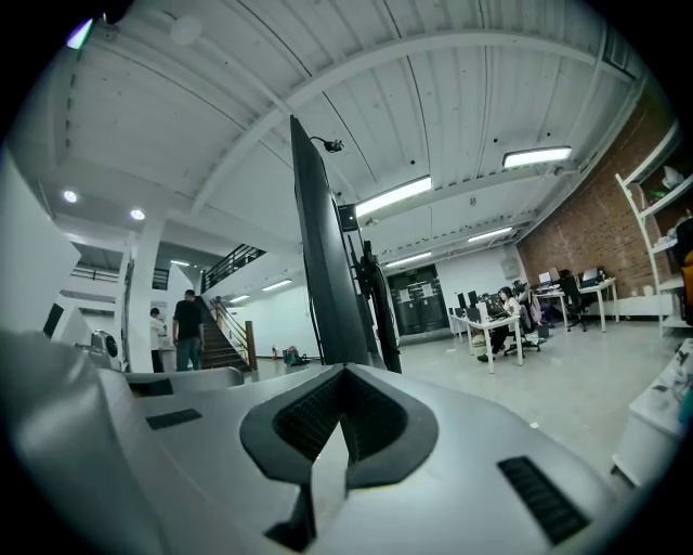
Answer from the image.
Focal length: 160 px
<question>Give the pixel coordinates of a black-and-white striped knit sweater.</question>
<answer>This image doesn't seem to have a black-and-white striped knit sweater in it.</answer>
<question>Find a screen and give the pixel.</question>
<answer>(322, 261)</answer>
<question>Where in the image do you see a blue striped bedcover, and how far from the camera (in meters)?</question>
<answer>I don't see any blue striped bedcover in this image.</answer>
